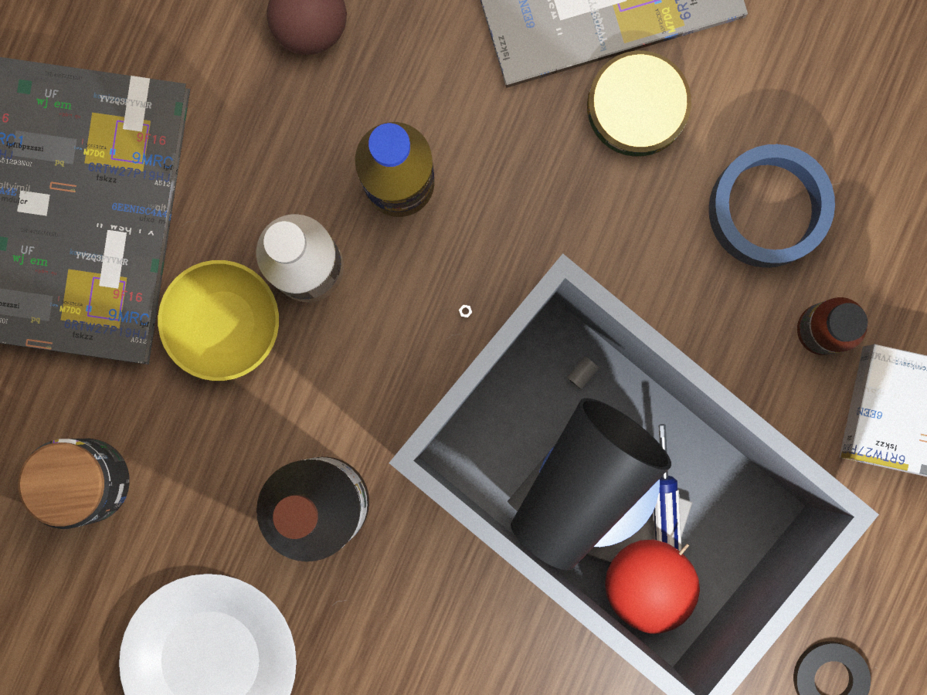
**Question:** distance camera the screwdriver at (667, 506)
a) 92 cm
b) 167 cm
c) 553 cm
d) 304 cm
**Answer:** b

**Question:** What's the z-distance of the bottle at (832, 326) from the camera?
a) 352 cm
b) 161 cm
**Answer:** b

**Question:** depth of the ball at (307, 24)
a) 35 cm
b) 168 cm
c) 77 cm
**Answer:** b

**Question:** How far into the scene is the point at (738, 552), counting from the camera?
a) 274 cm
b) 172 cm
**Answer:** b

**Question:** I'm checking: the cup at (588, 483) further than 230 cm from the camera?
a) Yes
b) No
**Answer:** b

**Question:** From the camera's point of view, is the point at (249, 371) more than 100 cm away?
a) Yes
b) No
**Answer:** a

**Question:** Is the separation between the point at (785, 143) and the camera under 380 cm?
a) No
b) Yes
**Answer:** b

